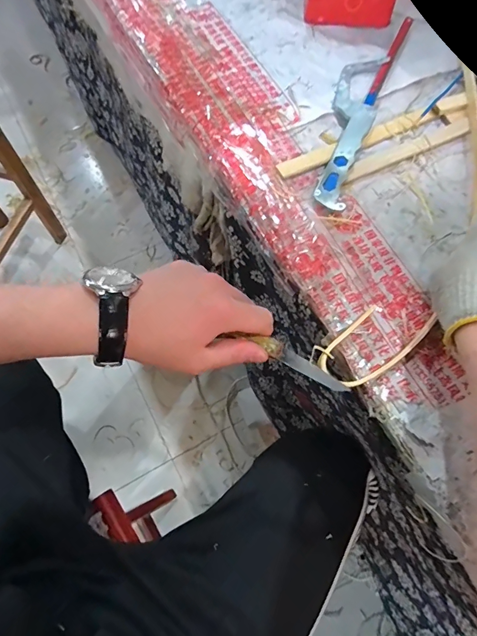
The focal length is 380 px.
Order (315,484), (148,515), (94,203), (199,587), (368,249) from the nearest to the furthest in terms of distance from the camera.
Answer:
(368,249) < (199,587) < (315,484) < (148,515) < (94,203)

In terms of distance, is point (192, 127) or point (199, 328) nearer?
point (199, 328)

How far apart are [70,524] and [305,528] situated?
0.280 metres

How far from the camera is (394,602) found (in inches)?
26.07

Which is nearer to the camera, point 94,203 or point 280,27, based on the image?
point 280,27

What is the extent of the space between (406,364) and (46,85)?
173.2 centimetres

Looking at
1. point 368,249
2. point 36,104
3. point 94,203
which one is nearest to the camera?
point 368,249

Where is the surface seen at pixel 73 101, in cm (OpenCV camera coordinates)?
(-62.7, -82.4, 146.5)

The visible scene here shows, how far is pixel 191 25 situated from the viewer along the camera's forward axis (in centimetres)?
49.5

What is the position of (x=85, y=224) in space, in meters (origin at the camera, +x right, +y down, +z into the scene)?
(-0.503, -0.309, 1.267)

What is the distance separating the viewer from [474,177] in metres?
0.411

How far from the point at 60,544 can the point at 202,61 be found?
59.2 centimetres

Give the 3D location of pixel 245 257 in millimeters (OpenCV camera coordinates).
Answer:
(9, -76, 486)

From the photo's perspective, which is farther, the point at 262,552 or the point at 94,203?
the point at 94,203

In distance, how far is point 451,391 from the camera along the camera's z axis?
0.328 metres

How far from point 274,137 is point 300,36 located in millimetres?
182

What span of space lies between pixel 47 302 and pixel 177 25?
43.2cm

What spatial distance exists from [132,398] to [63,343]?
79.7 centimetres

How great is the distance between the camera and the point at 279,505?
462mm

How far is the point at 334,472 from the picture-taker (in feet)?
1.612

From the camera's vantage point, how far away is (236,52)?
475mm

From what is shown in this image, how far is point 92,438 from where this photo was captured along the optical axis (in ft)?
3.240

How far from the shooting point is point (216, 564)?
441mm
